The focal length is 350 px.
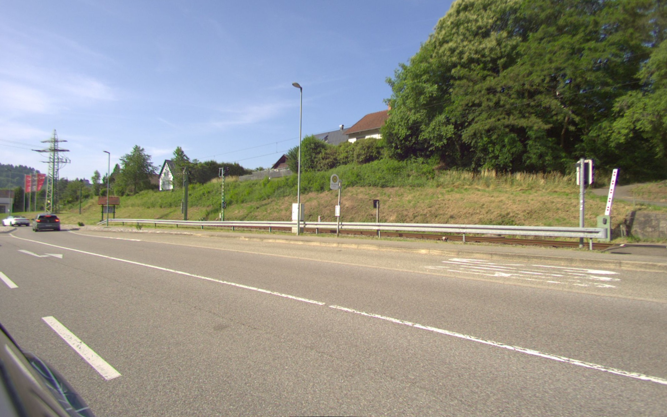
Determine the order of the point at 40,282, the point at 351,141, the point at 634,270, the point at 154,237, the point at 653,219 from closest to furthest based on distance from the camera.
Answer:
the point at 40,282 < the point at 634,270 < the point at 653,219 < the point at 154,237 < the point at 351,141

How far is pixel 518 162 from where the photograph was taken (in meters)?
30.5

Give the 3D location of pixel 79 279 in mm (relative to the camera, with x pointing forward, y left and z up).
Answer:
(8041, 5776, -1624)

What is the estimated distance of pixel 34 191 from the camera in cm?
6432

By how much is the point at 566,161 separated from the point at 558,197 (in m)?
6.73

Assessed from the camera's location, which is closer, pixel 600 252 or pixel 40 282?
pixel 40 282

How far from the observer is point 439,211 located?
23.9 m

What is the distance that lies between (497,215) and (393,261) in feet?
45.0

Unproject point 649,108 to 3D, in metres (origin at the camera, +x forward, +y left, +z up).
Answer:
(19.74, -18.26, 5.47)

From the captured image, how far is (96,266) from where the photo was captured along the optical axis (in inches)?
389

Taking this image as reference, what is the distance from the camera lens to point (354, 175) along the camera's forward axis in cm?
3371

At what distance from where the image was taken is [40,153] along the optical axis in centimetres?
5566

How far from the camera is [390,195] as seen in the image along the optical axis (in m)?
29.2

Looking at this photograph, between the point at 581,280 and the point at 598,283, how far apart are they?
434mm

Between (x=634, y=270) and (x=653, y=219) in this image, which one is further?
(x=653, y=219)

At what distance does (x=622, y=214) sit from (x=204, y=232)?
25.2m

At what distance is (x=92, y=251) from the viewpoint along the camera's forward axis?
14.1 meters

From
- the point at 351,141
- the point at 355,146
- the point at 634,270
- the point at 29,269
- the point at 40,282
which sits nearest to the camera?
the point at 40,282

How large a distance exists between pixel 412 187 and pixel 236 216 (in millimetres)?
23988

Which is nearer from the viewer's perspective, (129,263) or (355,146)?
(129,263)

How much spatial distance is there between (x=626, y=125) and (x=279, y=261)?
2260 centimetres

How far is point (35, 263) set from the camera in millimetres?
10959

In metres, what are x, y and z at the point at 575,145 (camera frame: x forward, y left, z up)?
(27.81, -19.80, 4.84)
